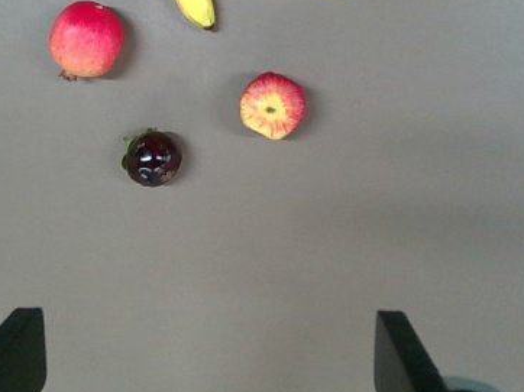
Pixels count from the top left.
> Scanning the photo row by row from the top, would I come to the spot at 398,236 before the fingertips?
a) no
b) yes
b
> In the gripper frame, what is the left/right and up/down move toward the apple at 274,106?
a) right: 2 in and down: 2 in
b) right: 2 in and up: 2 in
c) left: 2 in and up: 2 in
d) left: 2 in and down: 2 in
b
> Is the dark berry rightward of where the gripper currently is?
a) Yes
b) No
b
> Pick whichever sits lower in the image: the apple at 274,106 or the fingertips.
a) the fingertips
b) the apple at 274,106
a
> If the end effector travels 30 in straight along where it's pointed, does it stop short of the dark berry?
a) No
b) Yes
a
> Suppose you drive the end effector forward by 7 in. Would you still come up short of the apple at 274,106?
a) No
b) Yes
b
